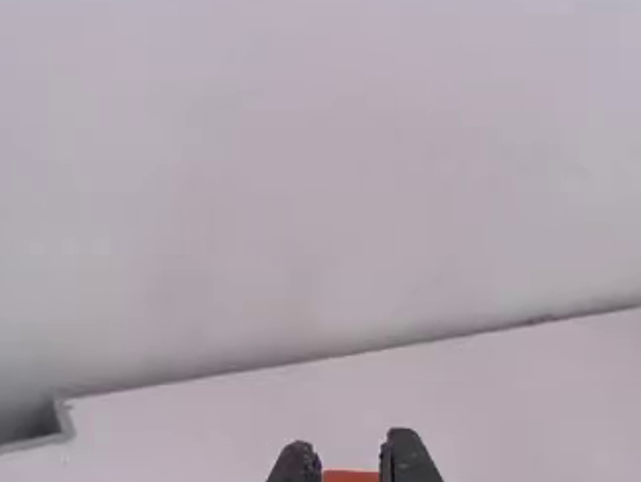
Input: Does the back wall at (294, 14) or the surface at (415, 111) sit farther from the camera?
Output: The surface at (415, 111)
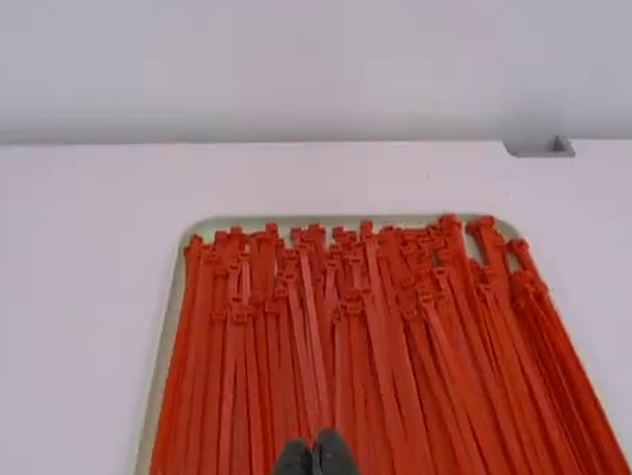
Input: Does the surface at (84, 235) or the tray at (165, 345) sit farther from the camera?
Output: The surface at (84, 235)
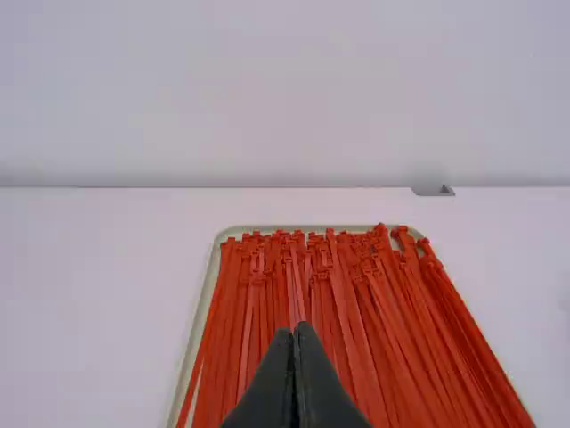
Input: Does the surface at (423, 316) or the surface at (85, 87) sit farther from the camera?
Output: The surface at (85, 87)
